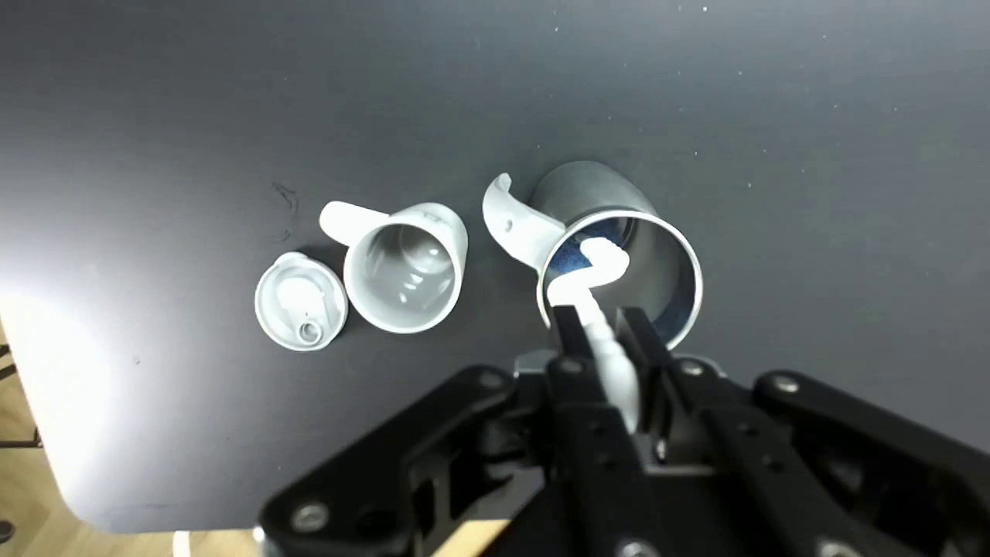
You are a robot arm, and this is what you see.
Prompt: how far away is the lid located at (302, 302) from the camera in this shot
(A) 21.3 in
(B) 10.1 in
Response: A

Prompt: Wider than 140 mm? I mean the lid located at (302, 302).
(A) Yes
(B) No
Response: B

